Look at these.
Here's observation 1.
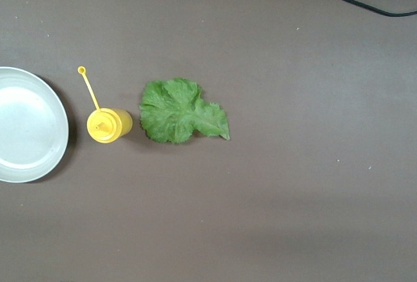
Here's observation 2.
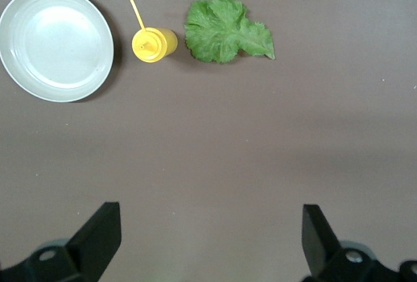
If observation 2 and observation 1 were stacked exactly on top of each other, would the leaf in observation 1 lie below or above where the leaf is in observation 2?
Below
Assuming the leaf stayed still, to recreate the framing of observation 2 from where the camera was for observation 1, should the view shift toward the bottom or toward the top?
Toward the bottom
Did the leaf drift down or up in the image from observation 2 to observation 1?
Down
